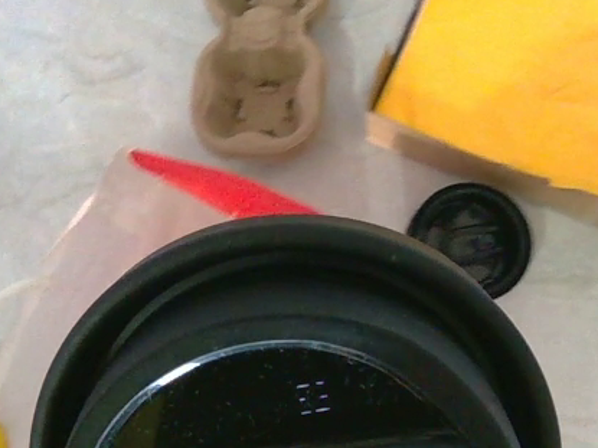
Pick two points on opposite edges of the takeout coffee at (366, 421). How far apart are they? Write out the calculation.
Physical size ≈ 8.5 cm
Opposite edges: (33, 421), (555, 421)
Size in pixels = 555 - 33 = 522 px
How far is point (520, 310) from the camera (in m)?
0.45
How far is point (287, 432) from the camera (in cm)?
7.9
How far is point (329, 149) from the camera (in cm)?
49.6
